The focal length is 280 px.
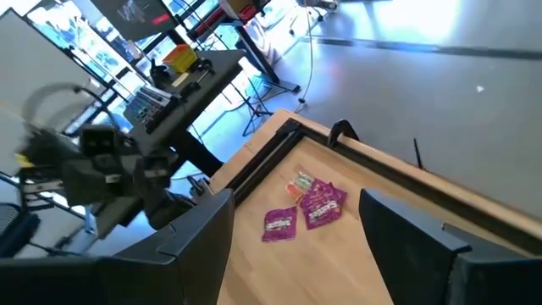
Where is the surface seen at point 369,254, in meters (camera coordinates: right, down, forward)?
(0.154, 0.168, 0.450)

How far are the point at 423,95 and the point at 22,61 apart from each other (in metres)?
3.203

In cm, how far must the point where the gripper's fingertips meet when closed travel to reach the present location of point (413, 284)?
4.8

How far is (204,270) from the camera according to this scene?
2.88 inches

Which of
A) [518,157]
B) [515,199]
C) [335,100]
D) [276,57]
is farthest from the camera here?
[276,57]

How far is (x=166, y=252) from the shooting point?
0.060 meters

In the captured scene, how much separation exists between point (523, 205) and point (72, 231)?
3744 millimetres

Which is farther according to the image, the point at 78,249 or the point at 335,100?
the point at 78,249

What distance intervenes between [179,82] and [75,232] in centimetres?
285.1

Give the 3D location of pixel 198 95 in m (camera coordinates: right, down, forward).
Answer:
(-0.263, -0.194, 0.928)

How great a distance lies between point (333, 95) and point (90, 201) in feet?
6.943

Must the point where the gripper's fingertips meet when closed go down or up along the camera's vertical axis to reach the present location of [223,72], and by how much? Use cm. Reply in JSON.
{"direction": "up", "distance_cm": 29.6}

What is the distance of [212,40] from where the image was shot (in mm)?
2656

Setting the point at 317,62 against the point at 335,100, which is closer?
the point at 335,100

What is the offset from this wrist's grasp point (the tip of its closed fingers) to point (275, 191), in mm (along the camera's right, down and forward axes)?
(-12, 75, 546)

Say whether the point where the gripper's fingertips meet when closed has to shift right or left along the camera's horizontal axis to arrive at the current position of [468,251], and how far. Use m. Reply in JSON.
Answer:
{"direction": "right", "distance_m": 0.032}

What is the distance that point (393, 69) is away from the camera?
2064mm

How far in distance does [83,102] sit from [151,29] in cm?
223.0

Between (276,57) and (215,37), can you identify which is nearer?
(215,37)

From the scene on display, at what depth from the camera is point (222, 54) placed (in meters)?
1.047

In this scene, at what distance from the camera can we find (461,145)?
4.650 ft

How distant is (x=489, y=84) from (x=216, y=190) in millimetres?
1655

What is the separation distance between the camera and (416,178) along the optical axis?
1.559ft

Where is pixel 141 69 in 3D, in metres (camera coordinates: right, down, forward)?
(-1.467, -0.897, 2.956)

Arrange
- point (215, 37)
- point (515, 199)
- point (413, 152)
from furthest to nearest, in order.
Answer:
point (215, 37) → point (413, 152) → point (515, 199)

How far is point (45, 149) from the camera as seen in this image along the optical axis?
38.9cm

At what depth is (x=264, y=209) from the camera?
0.639m
